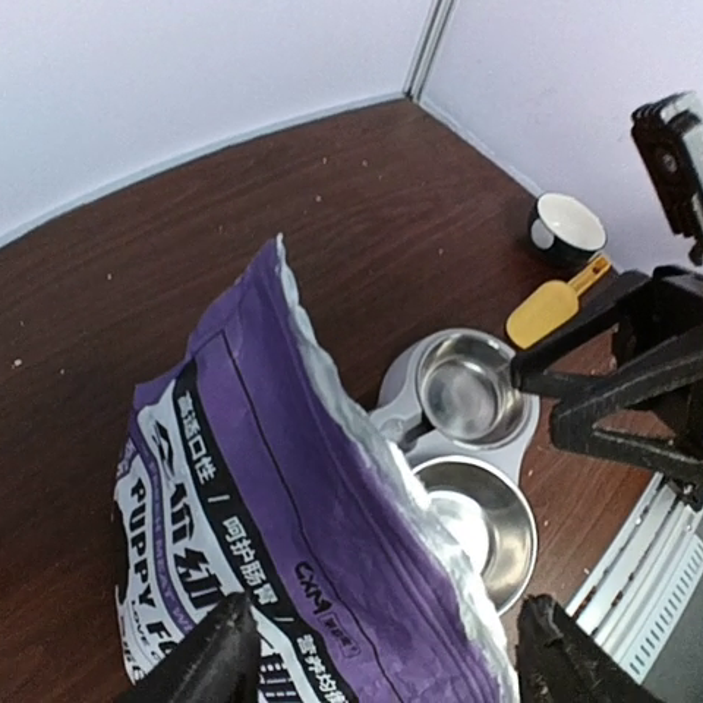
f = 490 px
the purple-and-white bag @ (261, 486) from gripper fingertips (centimetres): 9.0
